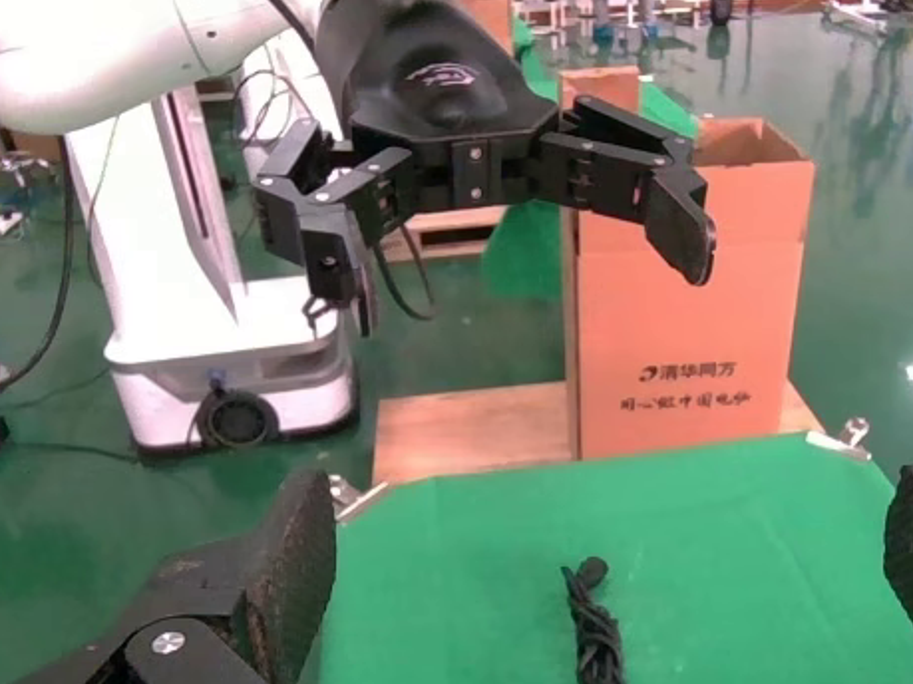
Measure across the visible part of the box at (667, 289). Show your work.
Physical size ≈ 40.7 cm
Edge pixels: (565, 289), (796, 289)
Size in the image = 796 - 565 = 231 px
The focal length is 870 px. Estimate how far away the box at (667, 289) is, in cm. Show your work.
Distance = focal length · physical size / size in the image = 870 · 40.7 / 231 = 153.3 cm
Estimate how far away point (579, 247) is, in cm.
147.7
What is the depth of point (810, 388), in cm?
215.9
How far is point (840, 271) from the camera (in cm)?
268.5
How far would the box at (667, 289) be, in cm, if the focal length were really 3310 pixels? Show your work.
Distance = focal length · physical size / size in the image = 3310 · 40.7 / 231 = 583.2 cm
